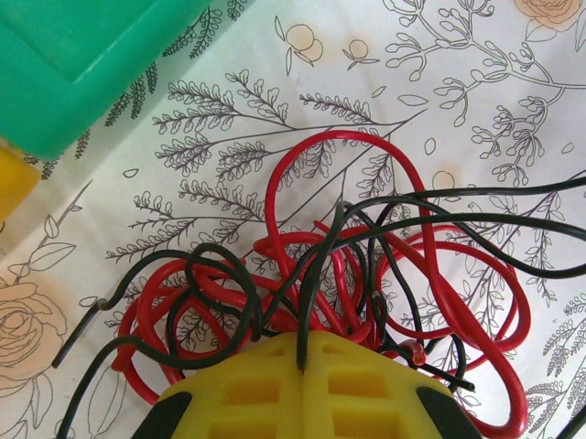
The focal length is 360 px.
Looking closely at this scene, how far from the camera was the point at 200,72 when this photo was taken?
10.8cm

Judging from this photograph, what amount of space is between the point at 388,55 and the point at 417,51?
11 millimetres

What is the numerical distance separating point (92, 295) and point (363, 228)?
77mm

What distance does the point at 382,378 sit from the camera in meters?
0.068

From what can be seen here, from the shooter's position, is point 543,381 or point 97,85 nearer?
point 97,85

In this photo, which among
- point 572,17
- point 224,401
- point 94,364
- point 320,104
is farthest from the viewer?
point 572,17

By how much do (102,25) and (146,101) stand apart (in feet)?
0.124

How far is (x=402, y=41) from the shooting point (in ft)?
0.409

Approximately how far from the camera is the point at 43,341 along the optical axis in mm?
95

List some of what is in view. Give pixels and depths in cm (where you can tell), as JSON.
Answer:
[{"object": "green bin", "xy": [82, 55], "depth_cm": 6.6}, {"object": "black strand", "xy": [320, 265]}]

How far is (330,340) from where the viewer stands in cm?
8.4

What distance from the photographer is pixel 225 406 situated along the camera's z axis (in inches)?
2.37

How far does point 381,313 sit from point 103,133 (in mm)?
95

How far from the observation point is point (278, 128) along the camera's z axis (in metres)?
0.113

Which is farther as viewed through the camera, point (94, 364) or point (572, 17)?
point (572, 17)

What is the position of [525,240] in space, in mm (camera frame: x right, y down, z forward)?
(86, 8, 132)

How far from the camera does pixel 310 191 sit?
0.375 ft

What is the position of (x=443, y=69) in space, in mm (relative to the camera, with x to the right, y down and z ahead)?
(53, -54, 128)
